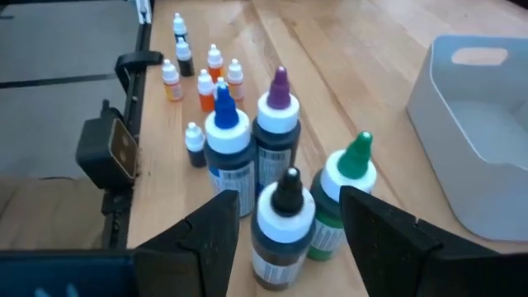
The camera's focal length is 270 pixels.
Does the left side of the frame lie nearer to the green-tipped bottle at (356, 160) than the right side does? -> no
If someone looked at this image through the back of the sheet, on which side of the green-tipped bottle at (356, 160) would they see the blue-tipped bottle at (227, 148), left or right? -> right
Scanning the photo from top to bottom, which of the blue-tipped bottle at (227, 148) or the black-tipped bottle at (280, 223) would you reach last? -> the black-tipped bottle
